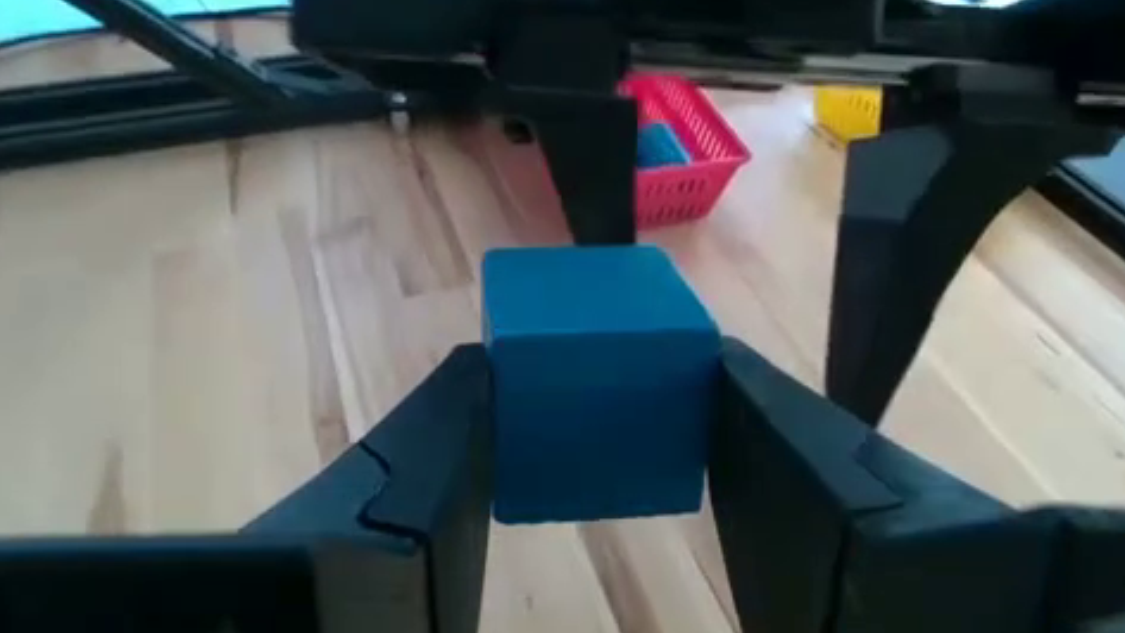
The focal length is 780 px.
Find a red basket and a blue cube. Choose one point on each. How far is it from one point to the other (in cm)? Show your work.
Red basket: pixel (681, 191), depth ≈ 47.6 cm
Blue cube: pixel (602, 339), depth ≈ 9.9 cm
Gap in the image plane ≈ 10.1 cm
Depth gap = 47.6 - 9.9 = 37.7 cm
Distance = sqrt(gap in the image plane^2 + depth gap^2) = sqrt(10.1^2 + 37.7^2) = 39.0 cm
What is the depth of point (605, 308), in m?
0.106
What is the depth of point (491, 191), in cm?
51.4
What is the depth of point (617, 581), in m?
0.323
